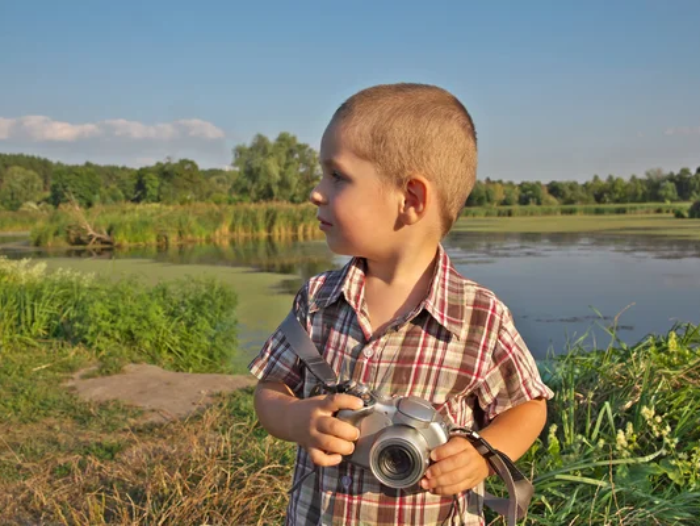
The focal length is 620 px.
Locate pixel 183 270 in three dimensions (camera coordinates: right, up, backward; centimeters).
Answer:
(-282, -12, -1056)

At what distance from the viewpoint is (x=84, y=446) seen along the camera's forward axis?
2.97 meters

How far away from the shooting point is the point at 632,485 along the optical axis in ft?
5.64

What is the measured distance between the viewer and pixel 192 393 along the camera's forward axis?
3797 mm

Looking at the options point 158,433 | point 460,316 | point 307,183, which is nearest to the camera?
point 460,316

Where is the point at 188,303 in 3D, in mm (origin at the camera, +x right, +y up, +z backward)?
(-1465, -363, -5670)

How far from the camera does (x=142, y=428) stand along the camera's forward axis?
3.24m

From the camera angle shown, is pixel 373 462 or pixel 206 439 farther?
pixel 206 439

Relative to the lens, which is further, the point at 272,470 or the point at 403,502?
the point at 272,470

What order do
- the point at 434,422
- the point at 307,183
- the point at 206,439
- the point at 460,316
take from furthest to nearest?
the point at 307,183
the point at 206,439
the point at 460,316
the point at 434,422

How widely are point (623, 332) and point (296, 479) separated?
5.10 metres

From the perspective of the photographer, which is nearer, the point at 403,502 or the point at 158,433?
the point at 403,502

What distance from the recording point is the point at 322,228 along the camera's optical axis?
109 centimetres

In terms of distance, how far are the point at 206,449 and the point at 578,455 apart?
4.48ft

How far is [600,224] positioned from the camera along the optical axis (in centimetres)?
2100

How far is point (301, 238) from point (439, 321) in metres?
17.1

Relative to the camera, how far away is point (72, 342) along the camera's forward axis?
4.90 meters

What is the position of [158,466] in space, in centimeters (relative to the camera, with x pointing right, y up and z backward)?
(-67, -71, -219)

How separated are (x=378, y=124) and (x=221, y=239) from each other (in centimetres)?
1687

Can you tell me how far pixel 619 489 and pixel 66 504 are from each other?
1716 mm

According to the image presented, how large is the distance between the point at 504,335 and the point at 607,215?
91.2 feet

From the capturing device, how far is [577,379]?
7.24 feet

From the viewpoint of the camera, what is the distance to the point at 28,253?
46.1ft
